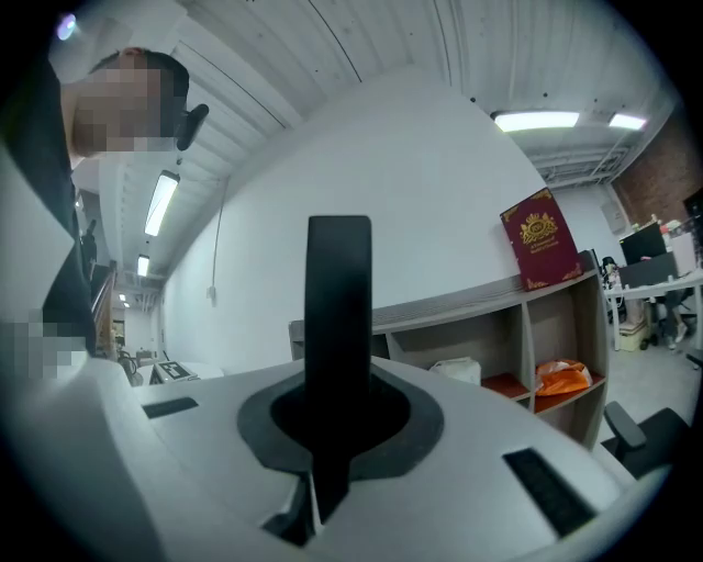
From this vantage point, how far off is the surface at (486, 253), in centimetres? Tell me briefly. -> The surface at (486, 253) sits 41.8 centimetres from the camera.
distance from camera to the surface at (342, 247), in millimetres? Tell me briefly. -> Measured from the camera, the surface at (342, 247) is 73 millimetres away.
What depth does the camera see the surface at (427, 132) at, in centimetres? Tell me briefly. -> The surface at (427, 132) lies at roughly 55.9 centimetres from the camera.
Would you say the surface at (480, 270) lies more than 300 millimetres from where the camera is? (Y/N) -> Y.
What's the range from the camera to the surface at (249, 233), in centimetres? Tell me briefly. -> The distance from the camera to the surface at (249, 233) is 102.0 centimetres.
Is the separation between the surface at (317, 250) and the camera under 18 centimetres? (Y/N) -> Y.
